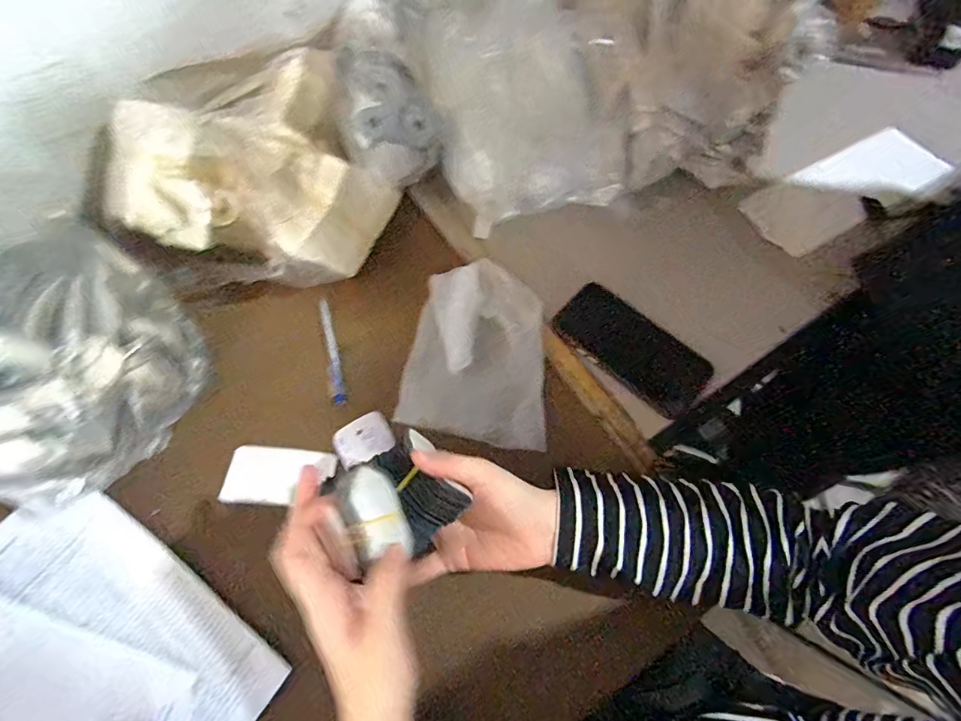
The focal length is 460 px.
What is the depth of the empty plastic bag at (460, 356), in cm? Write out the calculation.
Edge pixels: (484, 258), (484, 443)
True span across the line of sight ≈ 19.4 cm
Apparent span = 443 − 258 = 185 px
Distance from the camera = focal length × true span ÷ apparent span = 460 × 19.4 ÷ 185 = 48.2 cm
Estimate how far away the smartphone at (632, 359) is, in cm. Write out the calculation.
Edge pixels: (567, 302), (698, 397)
True span across the line of sight ≈ 17.2 cm
Apparent span = √((698 − 567)² + (397 − 302)²) = 162 px
Distance from the camera = focal length × true span ÷ apparent span = 460 × 17.2 ÷ 162 = 48.8 cm
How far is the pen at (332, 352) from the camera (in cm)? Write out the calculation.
Edge pixels: (325, 299), (340, 405)
True span across the line of sight ≈ 11.8 cm
Apparent span = √((340 − 325)² + (405 − 299)²) = 107 px
Distance from the camera = focal length × true span ÷ apparent span = 460 × 11.8 ÷ 107 = 50.7 cm
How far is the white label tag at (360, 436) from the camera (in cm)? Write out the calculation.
Edge pixels: (336, 454), (390, 426)
True span across the line of sight ≈ 6.1 cm
Apparent span = √((390 − 336)² + (454 − 426)²) = 61 px
Distance from the camera = focal length × true span ÷ apparent span = 460 × 6.1 ÷ 61 = 46.0 cm
